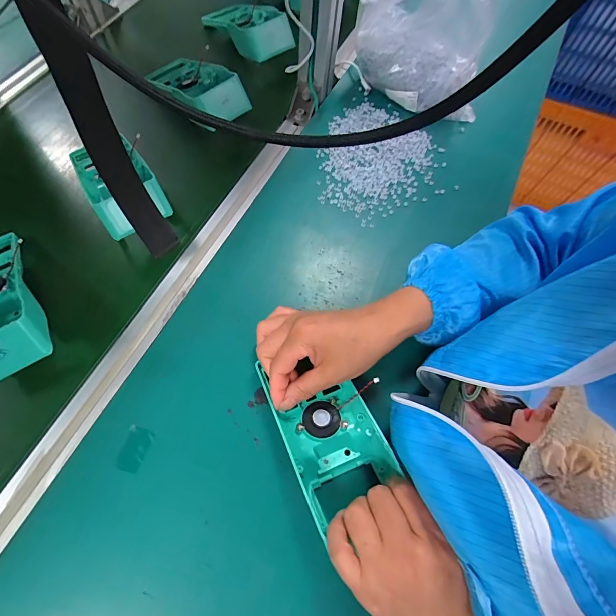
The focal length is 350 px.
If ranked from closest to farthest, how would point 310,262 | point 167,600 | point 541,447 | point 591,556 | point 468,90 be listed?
point 468,90, point 591,556, point 541,447, point 167,600, point 310,262

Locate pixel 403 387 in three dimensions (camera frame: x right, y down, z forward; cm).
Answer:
(9.4, 7.9, 36.4)

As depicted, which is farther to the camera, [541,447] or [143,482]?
[143,482]

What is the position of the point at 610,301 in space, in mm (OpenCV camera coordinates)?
(181, -4, 228)

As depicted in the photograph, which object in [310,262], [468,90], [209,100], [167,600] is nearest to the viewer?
[468,90]

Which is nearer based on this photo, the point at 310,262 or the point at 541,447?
the point at 541,447

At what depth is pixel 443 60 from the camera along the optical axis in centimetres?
50.9

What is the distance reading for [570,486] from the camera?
214 mm

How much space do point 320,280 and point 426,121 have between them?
0.283 meters

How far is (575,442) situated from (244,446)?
254mm

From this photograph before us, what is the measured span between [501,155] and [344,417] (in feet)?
1.426

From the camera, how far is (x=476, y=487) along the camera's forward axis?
0.226 meters

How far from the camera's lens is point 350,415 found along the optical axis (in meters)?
0.339

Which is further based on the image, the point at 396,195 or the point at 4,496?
the point at 396,195

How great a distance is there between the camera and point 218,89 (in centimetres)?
47.8

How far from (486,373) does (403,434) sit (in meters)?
0.074

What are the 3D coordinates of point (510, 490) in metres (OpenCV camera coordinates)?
(0.106, 0.096, 0.197)

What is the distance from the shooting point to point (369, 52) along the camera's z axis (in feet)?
1.643

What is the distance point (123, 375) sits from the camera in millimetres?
352

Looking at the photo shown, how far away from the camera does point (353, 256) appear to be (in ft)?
1.440

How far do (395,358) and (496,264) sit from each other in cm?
12.9

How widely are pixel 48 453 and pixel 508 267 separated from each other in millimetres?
467

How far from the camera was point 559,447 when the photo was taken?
0.225 m
